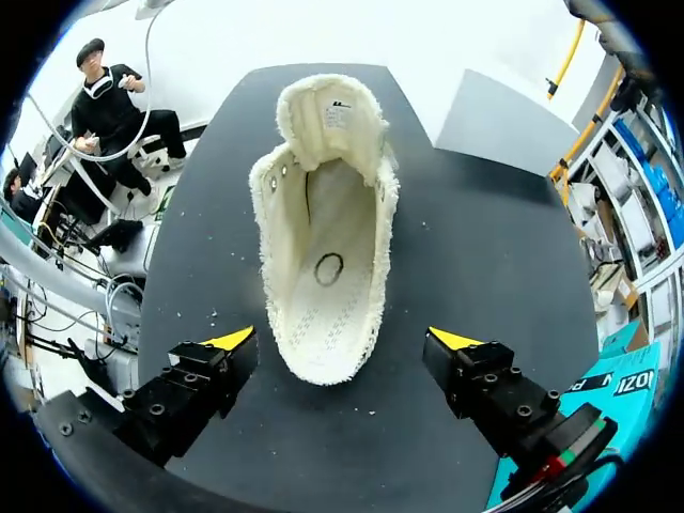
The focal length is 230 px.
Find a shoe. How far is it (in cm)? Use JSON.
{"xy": [325, 246], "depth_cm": 20.1}
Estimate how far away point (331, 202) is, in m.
0.222
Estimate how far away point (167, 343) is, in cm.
16.1
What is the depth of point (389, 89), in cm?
37.0
